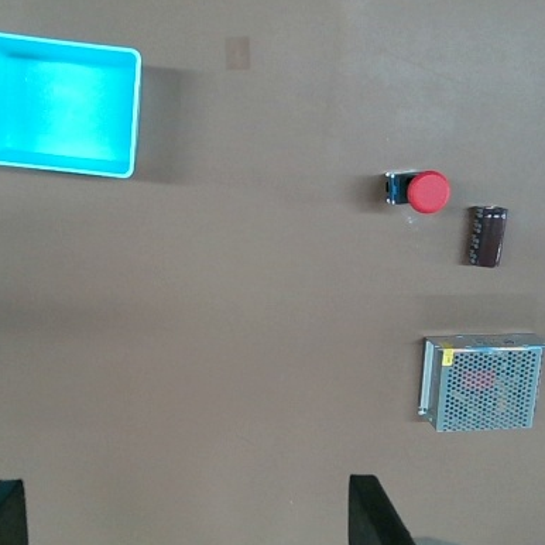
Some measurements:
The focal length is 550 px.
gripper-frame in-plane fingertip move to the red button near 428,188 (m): 0.197 right; 0.119 up
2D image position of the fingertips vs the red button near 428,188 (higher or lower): lower
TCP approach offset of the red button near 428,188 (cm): 34.9
